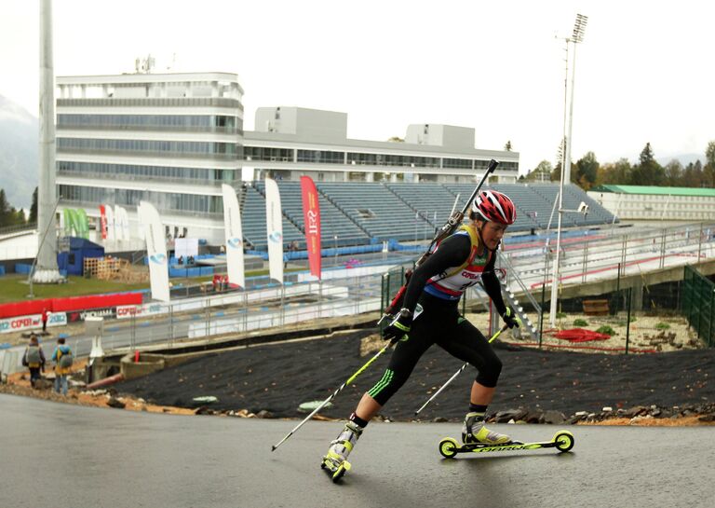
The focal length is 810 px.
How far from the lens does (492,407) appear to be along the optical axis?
11633 mm

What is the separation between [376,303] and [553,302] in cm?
889

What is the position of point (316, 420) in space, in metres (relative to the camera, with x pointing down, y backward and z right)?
(2.23, -10.80, -0.55)

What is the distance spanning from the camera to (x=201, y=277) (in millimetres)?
49500

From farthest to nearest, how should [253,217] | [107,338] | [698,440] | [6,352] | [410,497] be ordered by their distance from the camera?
1. [253,217]
2. [107,338]
3. [6,352]
4. [698,440]
5. [410,497]

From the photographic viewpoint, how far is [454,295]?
603 cm

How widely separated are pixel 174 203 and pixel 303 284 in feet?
104

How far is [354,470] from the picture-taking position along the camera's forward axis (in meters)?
5.84

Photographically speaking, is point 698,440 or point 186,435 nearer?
point 698,440

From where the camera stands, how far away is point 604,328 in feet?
70.7

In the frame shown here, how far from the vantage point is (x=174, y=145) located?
220ft

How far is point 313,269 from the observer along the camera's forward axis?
3638cm

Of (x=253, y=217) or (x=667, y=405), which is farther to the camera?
(x=253, y=217)

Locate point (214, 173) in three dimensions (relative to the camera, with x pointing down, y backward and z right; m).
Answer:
(-6.43, -64.81, -11.48)

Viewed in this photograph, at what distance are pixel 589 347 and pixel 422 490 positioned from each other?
14.8m

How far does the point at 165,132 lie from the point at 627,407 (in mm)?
61327

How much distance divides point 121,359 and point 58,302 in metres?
11.8

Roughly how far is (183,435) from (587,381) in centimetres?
735

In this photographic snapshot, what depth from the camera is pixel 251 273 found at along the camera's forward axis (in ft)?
169

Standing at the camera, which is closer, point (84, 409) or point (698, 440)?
point (698, 440)

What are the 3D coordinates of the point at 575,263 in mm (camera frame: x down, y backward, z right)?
(361, -31266, 8461)

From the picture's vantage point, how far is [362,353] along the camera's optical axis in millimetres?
20250

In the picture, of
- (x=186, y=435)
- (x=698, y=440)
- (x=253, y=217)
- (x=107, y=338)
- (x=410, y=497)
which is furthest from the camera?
(x=253, y=217)
